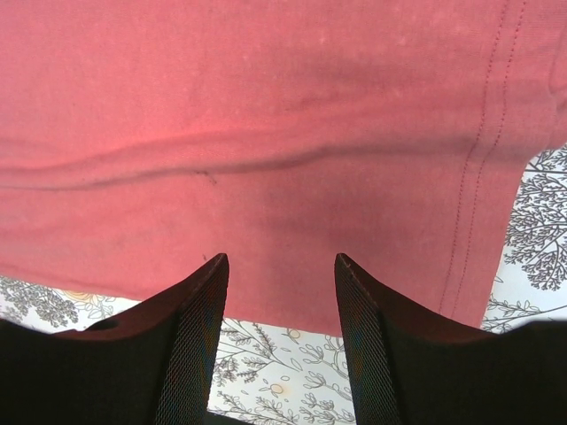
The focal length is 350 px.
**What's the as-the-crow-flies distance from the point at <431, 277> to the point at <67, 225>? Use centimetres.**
Just about 23.2 cm.

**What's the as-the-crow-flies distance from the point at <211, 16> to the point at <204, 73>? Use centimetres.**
Just about 2.5 cm.

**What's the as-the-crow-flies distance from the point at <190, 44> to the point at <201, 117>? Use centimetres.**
Just about 3.4 cm.

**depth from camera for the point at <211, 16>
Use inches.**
Roughly 6.1 in from the viewpoint.

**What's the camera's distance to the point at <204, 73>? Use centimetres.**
Looks like 16.7 cm.

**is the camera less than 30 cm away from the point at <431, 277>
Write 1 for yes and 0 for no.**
1

